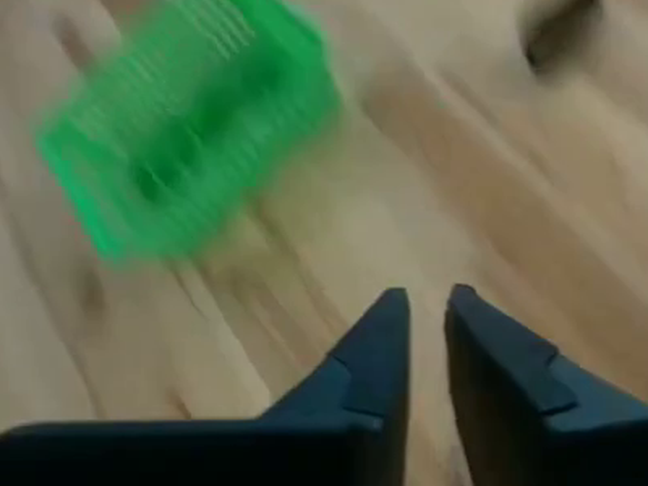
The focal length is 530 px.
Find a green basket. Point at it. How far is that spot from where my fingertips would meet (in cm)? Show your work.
Where the fingertips would meet: at (434, 309), depth ≈ 10.9 cm
Green basket: at (190, 112), depth ≈ 33.2 cm
Forward = object depth − fingertip depth = 33.2 − 10.9 = 22.3 cm
Right of the fingertips ≈ -13.3 cm
Down from the fingertips ≈ -8.6 cm
Straight-line distance = √(forward² + right² + down²) = √(22.3² + (-13.3)² + (-8.6)²) = 27.4 cm
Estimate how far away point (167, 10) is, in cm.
29.3
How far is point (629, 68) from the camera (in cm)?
25.9
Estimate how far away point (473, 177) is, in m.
0.27
